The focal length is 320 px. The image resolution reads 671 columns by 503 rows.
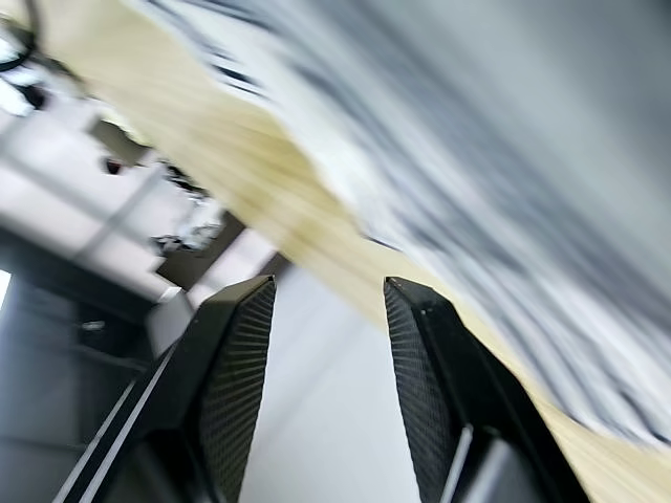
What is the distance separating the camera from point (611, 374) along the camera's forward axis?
0.362ft

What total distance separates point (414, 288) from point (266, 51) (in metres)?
0.088

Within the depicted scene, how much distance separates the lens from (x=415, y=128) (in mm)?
81

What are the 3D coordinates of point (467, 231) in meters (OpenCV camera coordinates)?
(0.041, -0.013, 0.103)

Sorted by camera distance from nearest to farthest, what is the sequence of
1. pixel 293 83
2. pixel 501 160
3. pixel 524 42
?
pixel 524 42, pixel 501 160, pixel 293 83

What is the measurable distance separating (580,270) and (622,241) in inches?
0.72

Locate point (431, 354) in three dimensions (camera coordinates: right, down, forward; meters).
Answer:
(0.018, 0.017, 0.063)

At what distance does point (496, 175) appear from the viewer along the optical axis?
2.93 inches

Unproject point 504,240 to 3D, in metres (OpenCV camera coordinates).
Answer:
(0.048, -0.009, 0.092)

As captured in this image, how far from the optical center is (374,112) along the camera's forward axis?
0.286 feet

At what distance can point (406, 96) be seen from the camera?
75 mm

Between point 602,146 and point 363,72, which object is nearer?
point 602,146

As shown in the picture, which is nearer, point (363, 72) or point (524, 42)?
point (524, 42)

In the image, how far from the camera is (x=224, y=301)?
7.2 centimetres

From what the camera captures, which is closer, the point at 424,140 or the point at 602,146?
the point at 602,146

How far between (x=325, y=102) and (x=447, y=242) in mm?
64

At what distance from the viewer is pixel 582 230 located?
0.069 metres

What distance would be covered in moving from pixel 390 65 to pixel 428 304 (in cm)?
5.4

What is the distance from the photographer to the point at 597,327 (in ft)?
0.309

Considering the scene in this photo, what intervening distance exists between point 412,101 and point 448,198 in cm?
3.2

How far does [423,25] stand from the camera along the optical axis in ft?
0.190

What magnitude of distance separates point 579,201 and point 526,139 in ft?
0.056

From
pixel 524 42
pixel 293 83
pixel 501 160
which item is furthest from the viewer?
pixel 293 83
